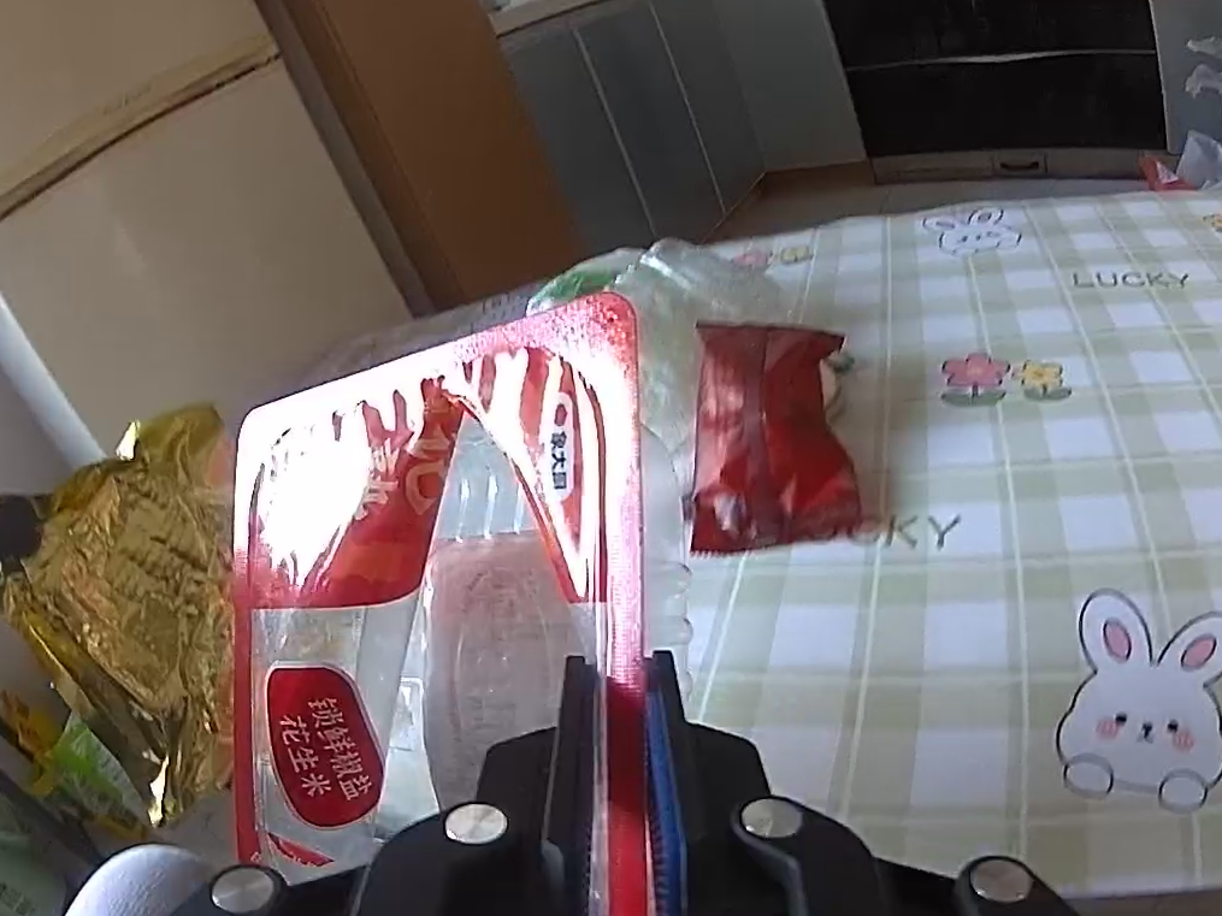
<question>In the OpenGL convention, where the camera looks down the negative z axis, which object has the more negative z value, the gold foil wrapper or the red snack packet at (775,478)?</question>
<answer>The red snack packet.</answer>
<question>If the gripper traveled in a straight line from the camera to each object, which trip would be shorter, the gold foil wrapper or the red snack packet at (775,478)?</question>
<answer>The gold foil wrapper.</answer>
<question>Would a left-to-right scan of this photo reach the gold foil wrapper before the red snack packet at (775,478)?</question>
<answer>Yes.</answer>
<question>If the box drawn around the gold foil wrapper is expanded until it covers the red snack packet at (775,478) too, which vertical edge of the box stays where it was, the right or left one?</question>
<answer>Left.</answer>
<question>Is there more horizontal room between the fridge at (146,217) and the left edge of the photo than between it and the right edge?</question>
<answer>No.</answer>
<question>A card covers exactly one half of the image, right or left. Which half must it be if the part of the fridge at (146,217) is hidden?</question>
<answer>Left.</answer>
